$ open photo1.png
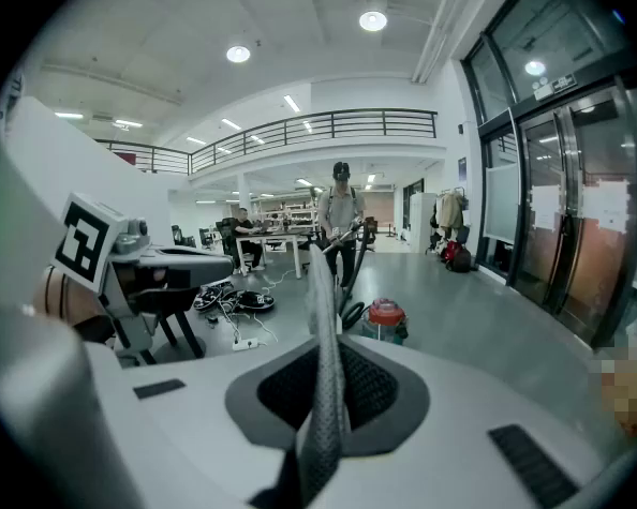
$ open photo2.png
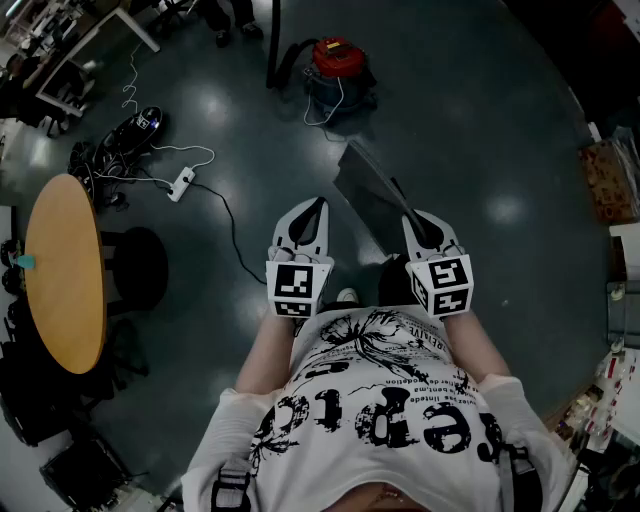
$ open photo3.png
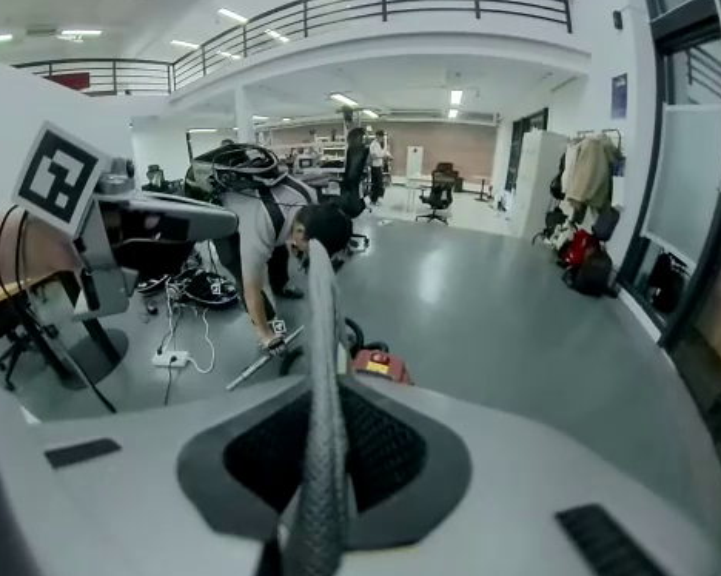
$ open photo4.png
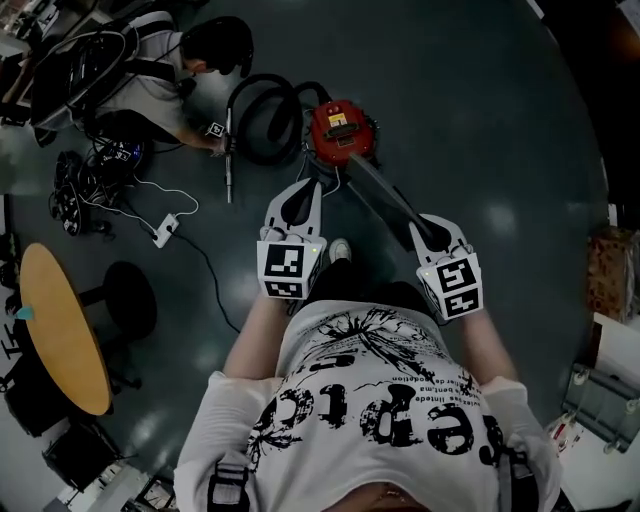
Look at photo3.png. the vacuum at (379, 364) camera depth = 0.73m
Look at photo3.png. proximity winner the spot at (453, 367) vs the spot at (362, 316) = the spot at (453, 367)
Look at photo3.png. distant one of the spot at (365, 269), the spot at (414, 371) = the spot at (365, 269)
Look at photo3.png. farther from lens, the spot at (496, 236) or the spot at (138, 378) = the spot at (496, 236)
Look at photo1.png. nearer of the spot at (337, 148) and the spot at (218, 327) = the spot at (218, 327)
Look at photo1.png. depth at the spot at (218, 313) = 1.76m
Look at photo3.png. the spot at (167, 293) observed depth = 1.51m
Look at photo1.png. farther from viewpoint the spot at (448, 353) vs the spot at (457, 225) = the spot at (457, 225)
